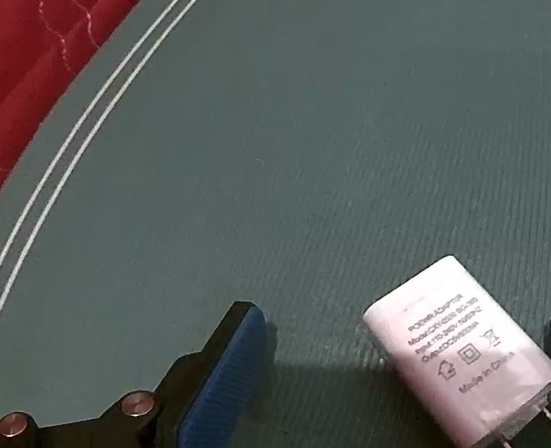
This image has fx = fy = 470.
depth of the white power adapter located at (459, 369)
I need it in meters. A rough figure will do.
0.09
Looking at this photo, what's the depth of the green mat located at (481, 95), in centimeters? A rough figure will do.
16
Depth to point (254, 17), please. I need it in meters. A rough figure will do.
0.24
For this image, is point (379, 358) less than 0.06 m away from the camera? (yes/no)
no
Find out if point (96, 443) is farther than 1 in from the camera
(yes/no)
yes
